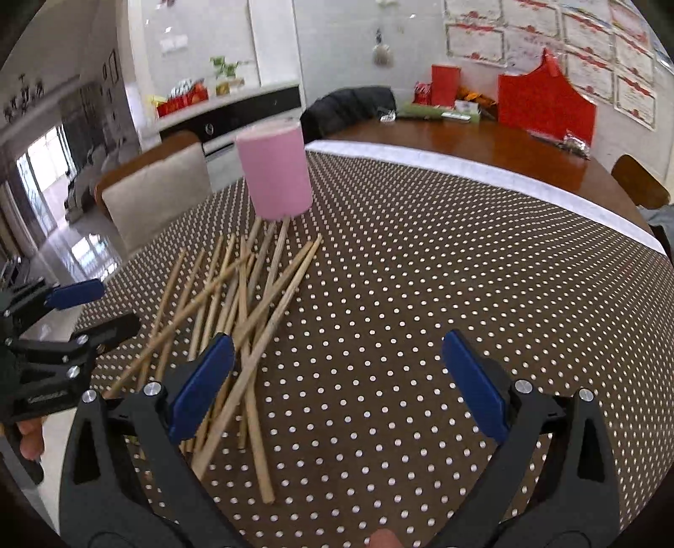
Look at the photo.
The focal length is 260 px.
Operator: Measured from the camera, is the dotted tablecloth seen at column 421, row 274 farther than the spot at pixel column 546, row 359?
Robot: yes
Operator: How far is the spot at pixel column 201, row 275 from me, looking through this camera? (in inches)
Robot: roughly 10 in
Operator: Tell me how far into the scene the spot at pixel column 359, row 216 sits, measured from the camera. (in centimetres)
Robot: roughly 30 cm
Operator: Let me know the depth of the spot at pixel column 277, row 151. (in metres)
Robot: roughly 0.26 m
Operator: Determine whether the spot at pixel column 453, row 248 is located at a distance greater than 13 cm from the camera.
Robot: yes
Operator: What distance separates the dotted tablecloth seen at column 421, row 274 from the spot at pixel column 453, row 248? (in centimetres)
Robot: roughly 5 cm
